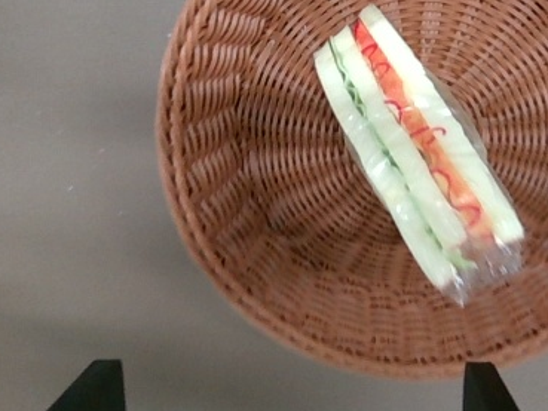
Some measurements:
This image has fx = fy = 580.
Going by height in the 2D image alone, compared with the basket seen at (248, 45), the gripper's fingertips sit lower.
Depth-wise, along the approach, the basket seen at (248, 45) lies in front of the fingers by 19.2 cm.
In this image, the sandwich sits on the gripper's right.
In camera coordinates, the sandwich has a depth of 27.0 cm.
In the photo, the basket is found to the left of the gripper.
